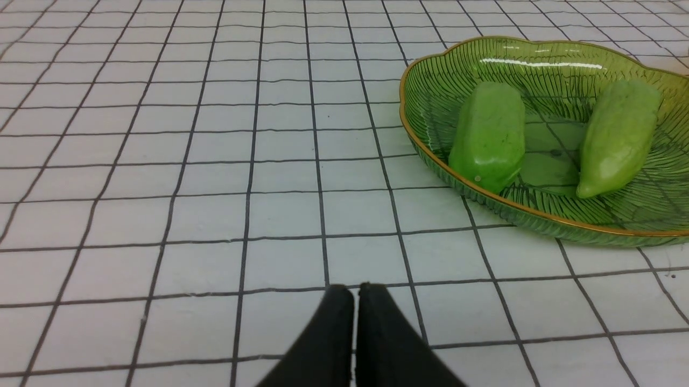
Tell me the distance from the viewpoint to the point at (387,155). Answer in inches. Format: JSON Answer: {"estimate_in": 14.6}
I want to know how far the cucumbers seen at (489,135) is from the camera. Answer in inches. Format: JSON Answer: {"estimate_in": 12.4}
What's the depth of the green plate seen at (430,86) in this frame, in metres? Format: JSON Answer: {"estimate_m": 0.410}
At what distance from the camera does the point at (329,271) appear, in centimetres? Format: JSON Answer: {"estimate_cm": 28.5}
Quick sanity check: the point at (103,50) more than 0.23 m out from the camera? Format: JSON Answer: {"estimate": true}
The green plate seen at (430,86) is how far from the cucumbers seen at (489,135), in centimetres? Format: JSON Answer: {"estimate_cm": 11.1}
